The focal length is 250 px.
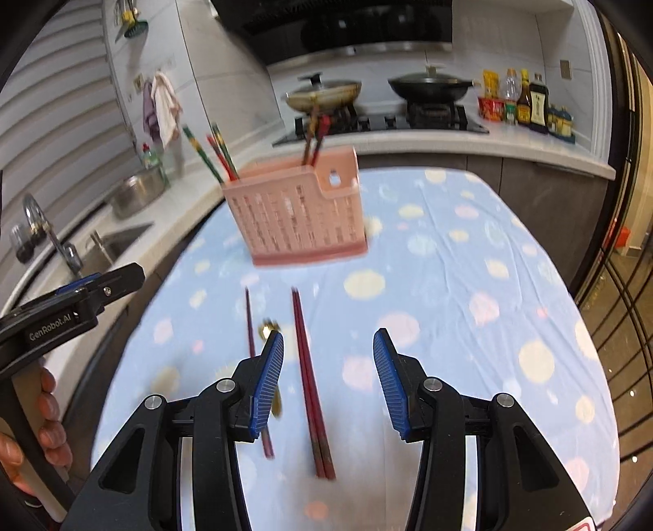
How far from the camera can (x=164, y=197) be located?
714mm

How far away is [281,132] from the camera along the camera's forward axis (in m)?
1.062

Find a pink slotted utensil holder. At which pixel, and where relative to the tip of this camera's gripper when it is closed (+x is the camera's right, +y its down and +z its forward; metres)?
(302, 213), offset (-0.035, -0.117, 0.197)

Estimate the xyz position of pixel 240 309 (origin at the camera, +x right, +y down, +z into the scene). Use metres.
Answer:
(-0.123, 0.048, 0.336)

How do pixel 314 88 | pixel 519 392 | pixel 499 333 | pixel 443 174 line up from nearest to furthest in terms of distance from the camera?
pixel 519 392, pixel 499 333, pixel 443 174, pixel 314 88

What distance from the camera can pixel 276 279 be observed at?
1.207 ft

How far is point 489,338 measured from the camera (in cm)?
23.0

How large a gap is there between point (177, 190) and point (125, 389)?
68.9cm

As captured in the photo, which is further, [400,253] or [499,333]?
[400,253]

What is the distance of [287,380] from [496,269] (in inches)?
11.98

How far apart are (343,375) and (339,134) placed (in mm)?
756

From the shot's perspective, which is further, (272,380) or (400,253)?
(400,253)

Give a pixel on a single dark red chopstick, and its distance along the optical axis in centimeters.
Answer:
(249, 322), 31.5 centimeters

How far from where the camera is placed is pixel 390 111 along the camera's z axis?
1026 mm

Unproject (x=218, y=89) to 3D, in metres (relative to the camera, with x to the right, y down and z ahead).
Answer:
(-0.414, -0.694, 0.696)

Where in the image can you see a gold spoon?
[270,328]

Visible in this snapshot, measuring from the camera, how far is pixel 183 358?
287 millimetres

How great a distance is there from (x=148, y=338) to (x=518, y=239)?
624 millimetres

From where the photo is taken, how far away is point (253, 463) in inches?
7.19

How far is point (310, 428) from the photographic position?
203 millimetres
